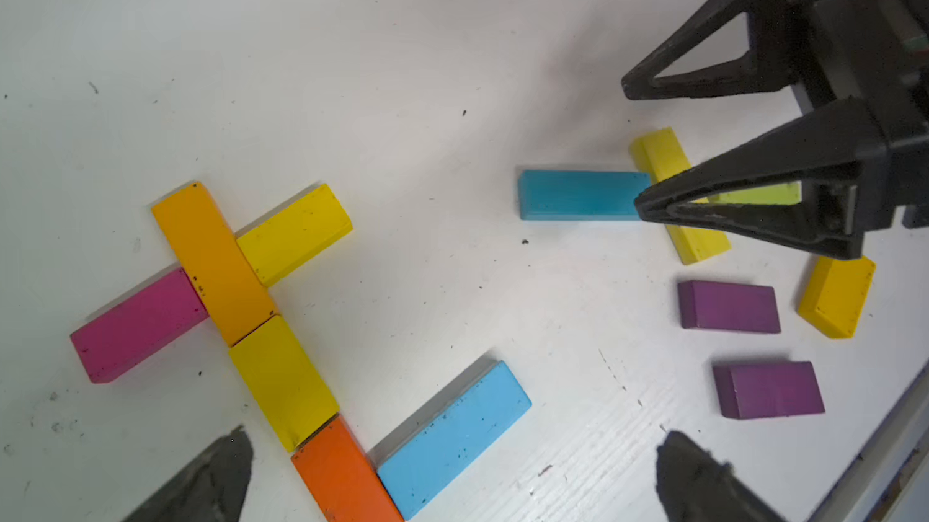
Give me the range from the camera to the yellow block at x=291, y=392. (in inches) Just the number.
8.8
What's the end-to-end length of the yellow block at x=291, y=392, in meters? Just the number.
0.060
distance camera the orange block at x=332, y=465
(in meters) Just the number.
0.216
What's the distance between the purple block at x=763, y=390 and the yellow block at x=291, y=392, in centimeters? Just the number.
27.7
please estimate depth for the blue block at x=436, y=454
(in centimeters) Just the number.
22.3
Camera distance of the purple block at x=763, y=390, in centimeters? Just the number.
25.5
